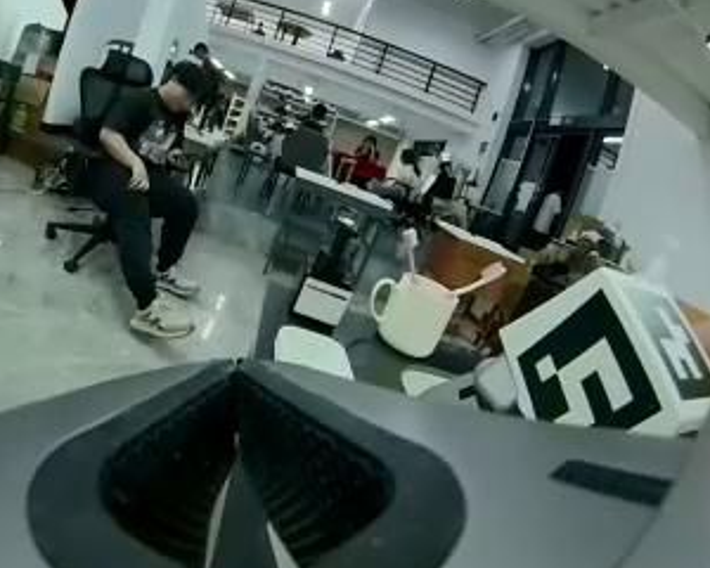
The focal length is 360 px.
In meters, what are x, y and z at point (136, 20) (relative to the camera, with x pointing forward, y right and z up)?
(2.224, -1.878, 2.375)

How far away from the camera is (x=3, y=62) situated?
62.67 inches

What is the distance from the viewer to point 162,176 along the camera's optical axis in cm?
149.3

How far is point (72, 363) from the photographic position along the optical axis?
102.1 centimetres

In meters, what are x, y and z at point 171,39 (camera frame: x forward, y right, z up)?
(2.131, -1.376, 1.940)

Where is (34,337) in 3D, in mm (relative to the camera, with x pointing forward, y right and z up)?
(987, -1116, -272)

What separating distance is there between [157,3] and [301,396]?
304.7cm

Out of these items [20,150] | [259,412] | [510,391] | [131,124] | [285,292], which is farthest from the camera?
[20,150]

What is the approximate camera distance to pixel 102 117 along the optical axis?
1.355 metres

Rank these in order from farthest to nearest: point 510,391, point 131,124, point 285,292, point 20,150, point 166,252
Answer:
1. point 20,150
2. point 166,252
3. point 131,124
4. point 285,292
5. point 510,391

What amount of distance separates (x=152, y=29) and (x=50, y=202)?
1551 millimetres

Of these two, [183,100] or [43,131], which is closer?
[183,100]

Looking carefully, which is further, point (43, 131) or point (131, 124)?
point (43, 131)

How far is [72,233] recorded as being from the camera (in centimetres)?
166.8

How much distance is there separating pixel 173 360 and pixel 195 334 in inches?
9.32

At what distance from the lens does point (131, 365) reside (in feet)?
3.918

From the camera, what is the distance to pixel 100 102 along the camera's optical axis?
1.369 m

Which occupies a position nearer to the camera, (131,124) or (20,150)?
(131,124)

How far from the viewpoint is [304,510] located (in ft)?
0.284

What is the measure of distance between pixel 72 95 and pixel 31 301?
234.9cm

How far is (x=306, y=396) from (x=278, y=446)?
1.7cm

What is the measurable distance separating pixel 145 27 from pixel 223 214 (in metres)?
1.661

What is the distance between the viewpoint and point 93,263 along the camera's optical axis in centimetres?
155.7
